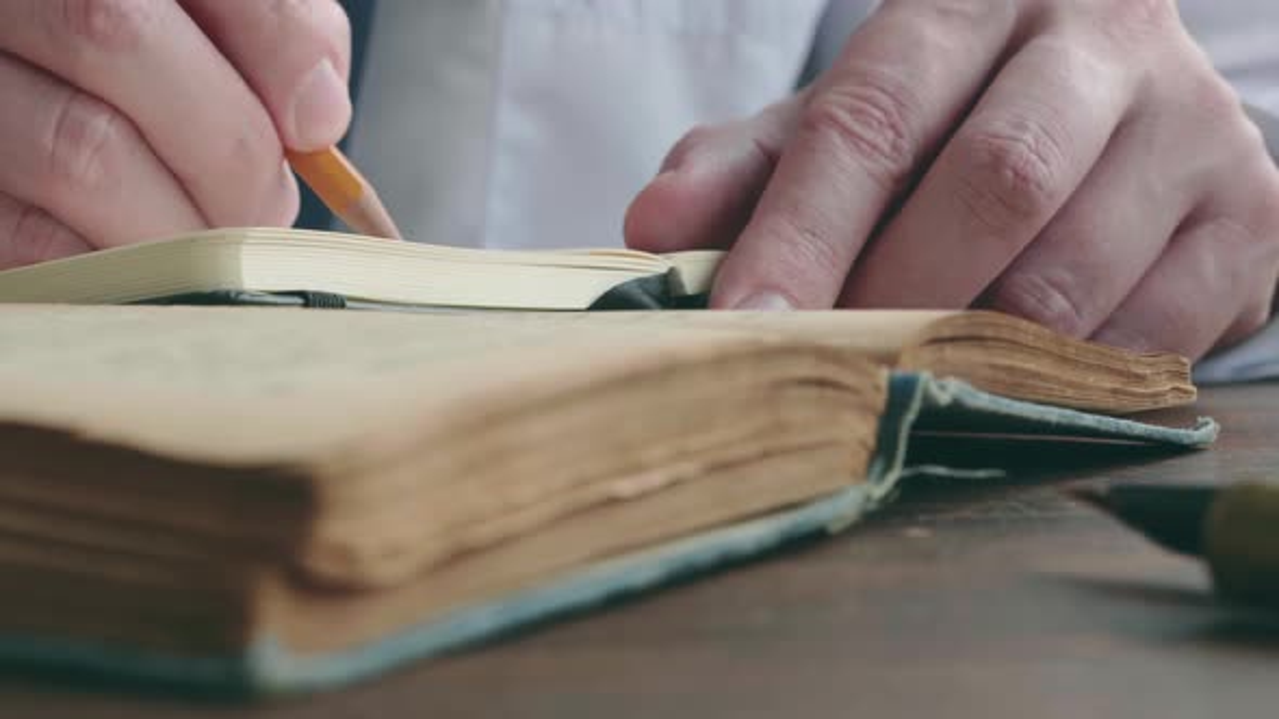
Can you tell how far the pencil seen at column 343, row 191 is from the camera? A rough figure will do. About 0.40 meters.
